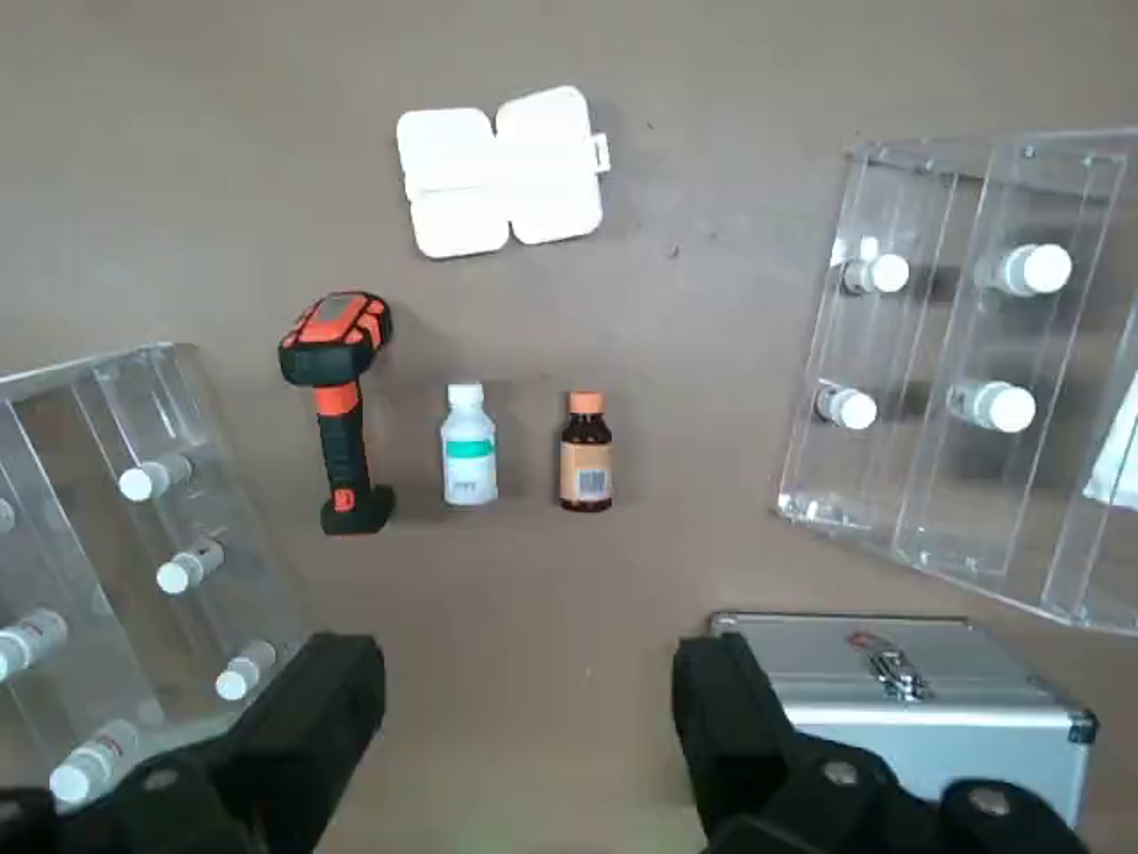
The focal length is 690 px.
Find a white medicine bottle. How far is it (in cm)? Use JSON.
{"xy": [468, 447], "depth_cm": 56.0}
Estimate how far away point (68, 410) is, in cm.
60.4
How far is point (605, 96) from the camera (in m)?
0.544
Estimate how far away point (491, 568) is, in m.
0.625
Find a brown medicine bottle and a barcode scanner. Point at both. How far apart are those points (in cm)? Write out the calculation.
Brown medicine bottle: at (587, 456), depth ≈ 56.0 cm
Barcode scanner: at (338, 418), depth ≈ 52.0 cm
Difference in the image plane ≈ 19.1 cm
Depth difference = 56.0 − 52.0 = 4.0 cm
Straight-line distance = √(difference in the image plane² + depth difference²) = √(19.1² + 4.0²) = 19.5 cm
